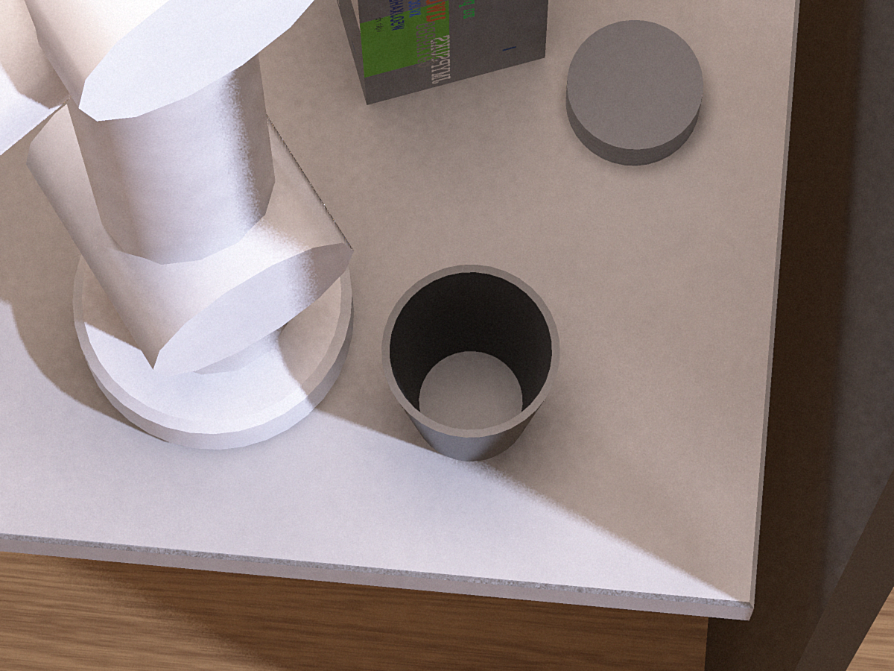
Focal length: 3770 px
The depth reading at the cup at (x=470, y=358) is 5 ft.
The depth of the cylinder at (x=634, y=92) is 5 ft.
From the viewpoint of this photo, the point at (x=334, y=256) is 4 ft away.
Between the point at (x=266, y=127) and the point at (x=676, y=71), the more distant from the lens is the point at (x=676, y=71).
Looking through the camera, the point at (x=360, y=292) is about 5 ft away.
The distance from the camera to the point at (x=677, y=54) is 5 ft.
